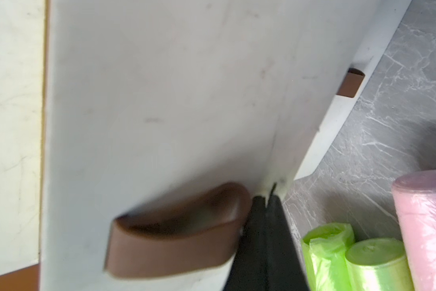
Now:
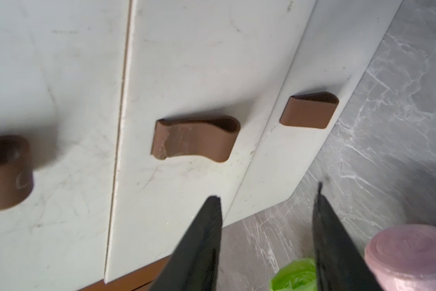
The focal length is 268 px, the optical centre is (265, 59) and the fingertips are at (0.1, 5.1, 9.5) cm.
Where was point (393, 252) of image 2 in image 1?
[415, 181]
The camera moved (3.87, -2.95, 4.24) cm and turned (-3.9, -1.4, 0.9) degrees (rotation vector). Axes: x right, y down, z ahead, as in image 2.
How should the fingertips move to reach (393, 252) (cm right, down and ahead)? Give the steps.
Match in image 1: (415, 181)
Lens distortion: small
Without the rotation = (415, 181) rotated by (3.9, 1.4, -0.9) degrees = (421, 159)
Shift in y = 159 - 252 = -93 px
Pixels from centre = 159 - 59 = 100 px
Depth = (focal length * move down - pixels from centre * move ahead) / shift = (268 * (-2.95) - 100 * 4.24) / (-93) = (-790.6 - 424) / (-93) = -1214.6 / (-93) = 13.1 cm
Right of the camera: about 6.3 cm
Down from the camera: about 8.8 cm
From the fingertips = (right, down, depth) - fingertips = (6.3, 8.8, 13.1) - (0.1, 5.1, 9.5) = (6.2, 3.7, 3.6) cm
Between the fingers? no
